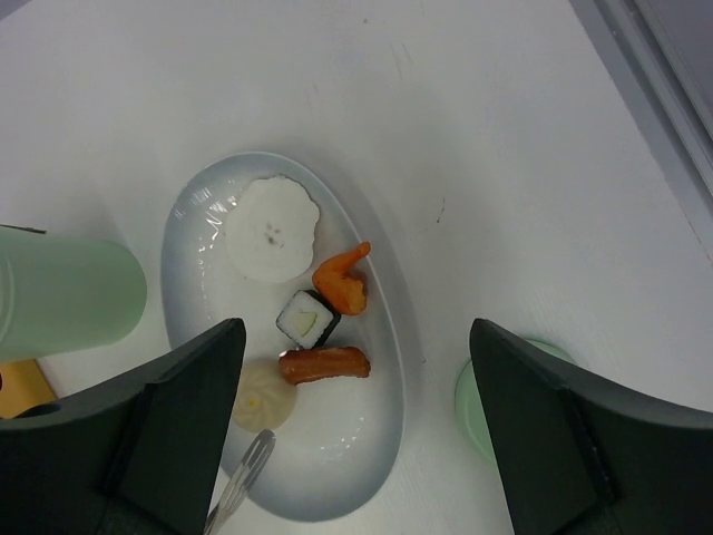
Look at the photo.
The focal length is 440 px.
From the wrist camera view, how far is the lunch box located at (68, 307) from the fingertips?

Close to 29.8 cm.

